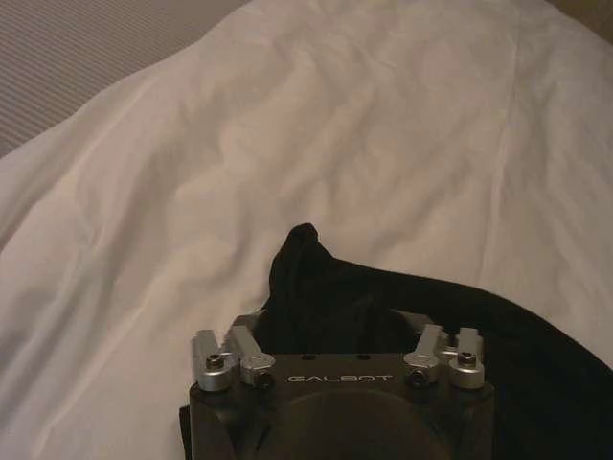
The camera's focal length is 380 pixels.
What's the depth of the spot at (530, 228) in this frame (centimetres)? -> I'd estimate 41.9 centimetres.
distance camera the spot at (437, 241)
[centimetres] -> Approximately 36.3 centimetres.
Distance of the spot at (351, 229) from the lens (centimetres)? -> Somewhere near 34.3 centimetres.
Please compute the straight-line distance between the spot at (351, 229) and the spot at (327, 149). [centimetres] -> It's about 9.2 centimetres.
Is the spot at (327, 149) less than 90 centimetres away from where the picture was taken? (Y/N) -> Y
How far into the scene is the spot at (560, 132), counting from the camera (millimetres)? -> Close to 589 millimetres.
